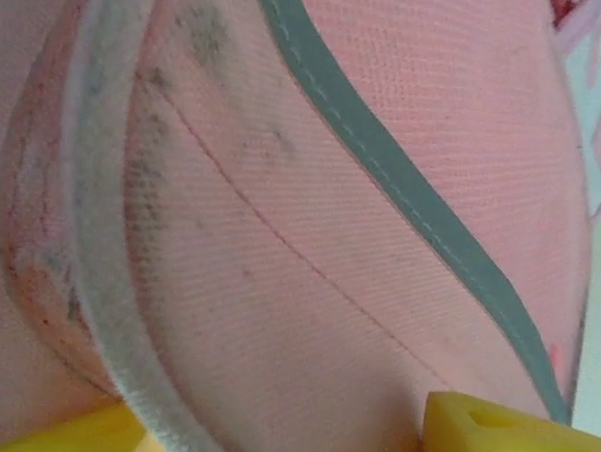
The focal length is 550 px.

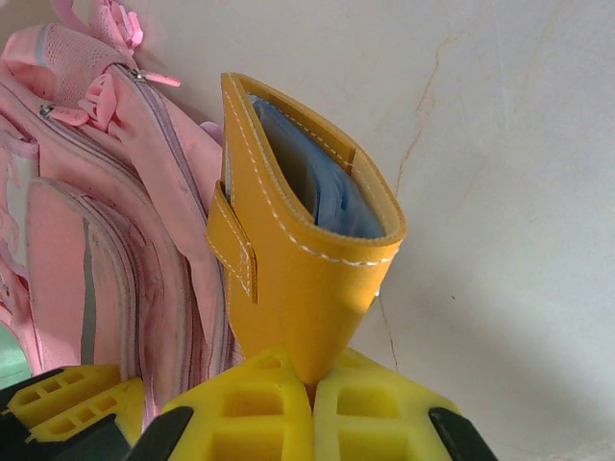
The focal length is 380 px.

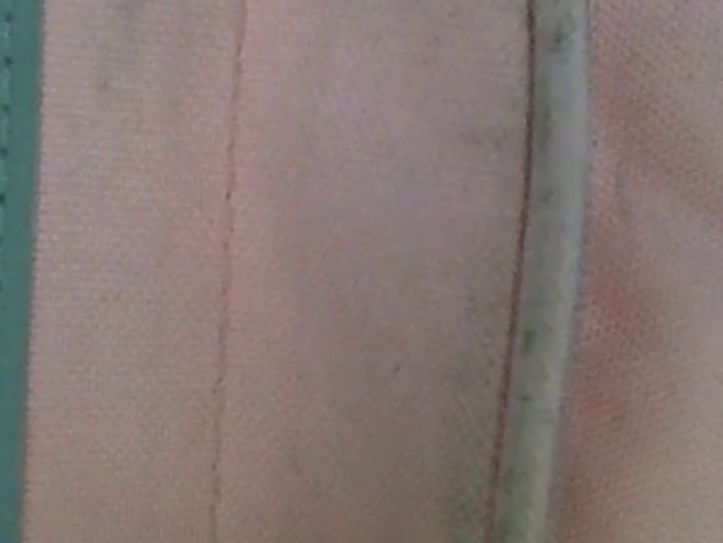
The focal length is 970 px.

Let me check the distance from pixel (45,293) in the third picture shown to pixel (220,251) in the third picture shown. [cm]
1.6cm
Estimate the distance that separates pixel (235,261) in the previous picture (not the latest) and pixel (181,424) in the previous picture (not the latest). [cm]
5.3cm
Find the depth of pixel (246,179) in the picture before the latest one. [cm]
8.8cm
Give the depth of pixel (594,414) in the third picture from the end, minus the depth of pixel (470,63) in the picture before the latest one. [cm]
49.6cm
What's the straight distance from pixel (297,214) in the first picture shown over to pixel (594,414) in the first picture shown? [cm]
72.5cm
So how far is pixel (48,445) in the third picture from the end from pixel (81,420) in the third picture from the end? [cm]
0.7cm
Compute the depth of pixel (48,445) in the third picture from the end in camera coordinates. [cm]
7.2cm
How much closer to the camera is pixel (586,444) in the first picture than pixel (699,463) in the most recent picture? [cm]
2.6cm
